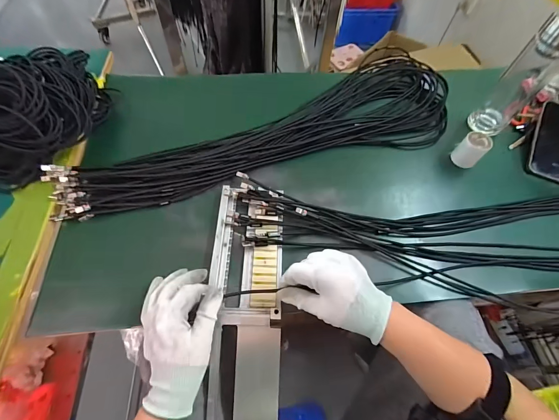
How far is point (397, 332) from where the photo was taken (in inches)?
12.65

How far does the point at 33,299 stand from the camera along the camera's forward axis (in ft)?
1.250

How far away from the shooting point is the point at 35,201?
0.430 m

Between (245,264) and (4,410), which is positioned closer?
(245,264)

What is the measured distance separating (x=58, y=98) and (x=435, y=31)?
1678 mm

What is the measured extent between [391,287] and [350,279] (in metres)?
0.125

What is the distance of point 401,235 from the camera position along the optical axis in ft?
1.486

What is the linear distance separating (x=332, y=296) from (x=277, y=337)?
10.8 cm

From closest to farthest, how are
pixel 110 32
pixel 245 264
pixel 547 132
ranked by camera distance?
1. pixel 245 264
2. pixel 547 132
3. pixel 110 32

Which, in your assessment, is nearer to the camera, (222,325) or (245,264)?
(222,325)

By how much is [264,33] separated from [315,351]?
1.246m

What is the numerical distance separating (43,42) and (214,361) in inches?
105.35

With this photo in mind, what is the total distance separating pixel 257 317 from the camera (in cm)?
37.2

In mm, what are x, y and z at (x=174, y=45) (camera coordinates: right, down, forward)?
(-581, -910, 1572)

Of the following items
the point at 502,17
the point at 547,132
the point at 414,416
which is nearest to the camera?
the point at 414,416

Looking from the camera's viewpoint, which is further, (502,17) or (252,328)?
(502,17)

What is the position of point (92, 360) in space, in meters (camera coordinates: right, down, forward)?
(-0.437, 0.352, 0.665)

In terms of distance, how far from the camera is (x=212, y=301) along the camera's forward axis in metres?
0.330

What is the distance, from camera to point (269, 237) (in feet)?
1.392

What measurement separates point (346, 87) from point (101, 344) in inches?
32.31

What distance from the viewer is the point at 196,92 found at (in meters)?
0.681

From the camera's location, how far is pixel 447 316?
14.96 inches

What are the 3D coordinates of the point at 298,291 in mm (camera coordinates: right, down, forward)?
(23, 98, 338)
